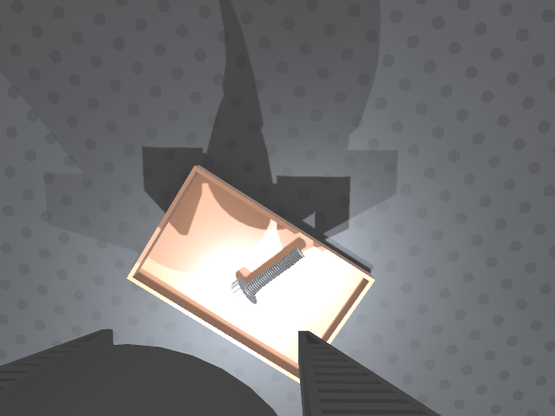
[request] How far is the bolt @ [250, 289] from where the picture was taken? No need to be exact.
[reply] The depth of the bolt @ [250, 289] is 219 millimeters.
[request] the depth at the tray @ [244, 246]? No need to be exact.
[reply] Relative to the camera, the tray @ [244, 246] sits at a depth of 229 millimeters.
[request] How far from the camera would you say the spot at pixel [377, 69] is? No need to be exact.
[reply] From the look of it, the spot at pixel [377, 69] is 216 millimeters from the camera.
